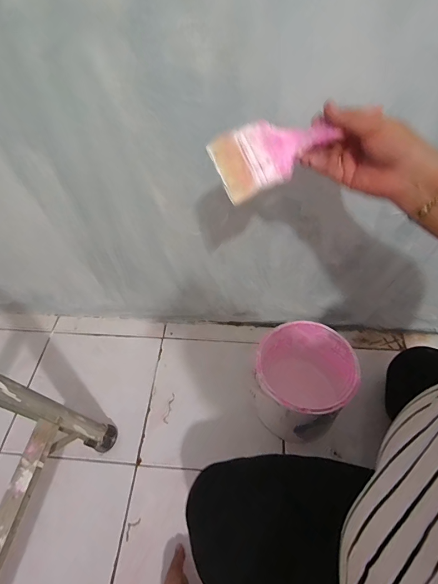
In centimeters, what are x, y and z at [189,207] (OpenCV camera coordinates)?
(-5.4, -15.4, 63.3)

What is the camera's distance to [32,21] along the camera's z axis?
16.52 inches

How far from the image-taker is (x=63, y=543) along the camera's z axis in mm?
624

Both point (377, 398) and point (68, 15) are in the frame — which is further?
point (377, 398)

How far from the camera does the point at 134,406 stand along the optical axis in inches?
31.06

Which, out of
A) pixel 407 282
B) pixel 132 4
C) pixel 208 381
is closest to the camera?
pixel 132 4

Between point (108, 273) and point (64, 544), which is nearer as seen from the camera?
point (64, 544)

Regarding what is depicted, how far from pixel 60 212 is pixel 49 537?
0.598 metres

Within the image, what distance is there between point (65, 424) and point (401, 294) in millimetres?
727

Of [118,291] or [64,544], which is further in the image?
[118,291]

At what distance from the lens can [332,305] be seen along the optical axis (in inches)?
32.03

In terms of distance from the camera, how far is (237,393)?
0.794 meters

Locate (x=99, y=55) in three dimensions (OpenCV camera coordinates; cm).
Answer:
(-15.3, -30.2, 44.6)

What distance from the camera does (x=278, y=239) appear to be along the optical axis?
0.663 m

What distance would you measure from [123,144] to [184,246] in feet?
0.746

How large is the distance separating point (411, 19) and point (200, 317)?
0.676 metres

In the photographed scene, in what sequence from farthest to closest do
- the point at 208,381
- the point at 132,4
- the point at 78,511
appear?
1. the point at 208,381
2. the point at 78,511
3. the point at 132,4

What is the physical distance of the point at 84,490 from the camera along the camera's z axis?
67.8 cm

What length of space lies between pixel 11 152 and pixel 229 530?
669 millimetres

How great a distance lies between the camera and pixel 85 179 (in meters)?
0.606

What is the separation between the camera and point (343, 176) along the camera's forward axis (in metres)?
0.397

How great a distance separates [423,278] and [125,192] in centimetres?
60.8

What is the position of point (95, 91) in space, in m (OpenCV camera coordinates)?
(-0.172, -0.279, 0.485)
